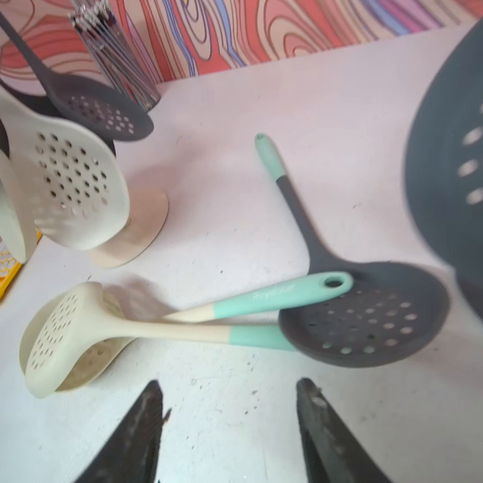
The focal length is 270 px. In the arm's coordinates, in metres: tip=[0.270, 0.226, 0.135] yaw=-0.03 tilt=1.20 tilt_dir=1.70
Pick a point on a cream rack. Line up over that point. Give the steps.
Cream rack: pixel (138, 226)
Spot straight below the gripper: (297, 441)
Offset right in the image ~ -0.186 m
Offset up in the image ~ 0.243 m
Image right, in the arm's axes = (cos(yaw), sin(yaw)) = (cos(-0.03), sin(-0.03)) = (1.000, -0.030)
Image up, in the arm's axes = (-sin(yaw), cos(yaw)) = (0.030, 1.000)
Move = offset right * image right + offset up * image up = -0.186 * (1.000, -0.030) + 0.243 * (0.030, 1.000) = (-0.179, 0.249) m
Goal = tip + move = (0.270, 0.226) + (-0.179, 0.249) = (0.091, 0.475) m
Length of the move = sqrt((-0.179)**2 + 0.249**2) = 0.307 m
Lined up to begin with (within 0.02 m)? 0.307 >= 0.02, so no
